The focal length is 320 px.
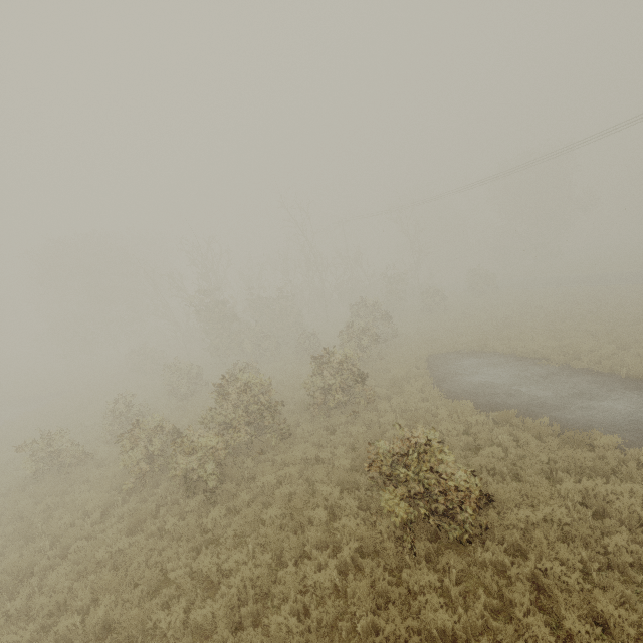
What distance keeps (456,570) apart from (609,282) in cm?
3300

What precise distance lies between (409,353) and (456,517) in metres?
12.9

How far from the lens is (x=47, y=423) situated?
754 inches

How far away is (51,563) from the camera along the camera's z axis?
8.30 meters

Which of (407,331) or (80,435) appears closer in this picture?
(80,435)

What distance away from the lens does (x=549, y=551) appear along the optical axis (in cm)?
643

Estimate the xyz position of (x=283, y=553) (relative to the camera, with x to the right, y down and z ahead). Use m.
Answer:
(-0.87, 5.34, 7.42)

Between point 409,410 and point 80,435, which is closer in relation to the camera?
point 409,410

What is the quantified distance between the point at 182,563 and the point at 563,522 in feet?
27.4

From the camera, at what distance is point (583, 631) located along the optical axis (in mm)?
4621

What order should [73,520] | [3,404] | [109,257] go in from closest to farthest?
1. [73,520]
2. [3,404]
3. [109,257]

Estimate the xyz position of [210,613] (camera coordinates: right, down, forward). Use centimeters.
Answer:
(-205, 539, 593)

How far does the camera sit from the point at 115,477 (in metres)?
11.8

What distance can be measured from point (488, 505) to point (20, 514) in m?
14.6

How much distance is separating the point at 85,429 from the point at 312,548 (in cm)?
1591

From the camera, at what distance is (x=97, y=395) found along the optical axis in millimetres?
23156

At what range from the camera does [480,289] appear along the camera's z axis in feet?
110

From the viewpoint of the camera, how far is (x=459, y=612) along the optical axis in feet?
17.7

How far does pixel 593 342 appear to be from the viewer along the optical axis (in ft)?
50.2

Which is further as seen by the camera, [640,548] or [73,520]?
[73,520]

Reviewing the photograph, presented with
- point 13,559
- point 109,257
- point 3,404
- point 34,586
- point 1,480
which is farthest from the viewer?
point 109,257
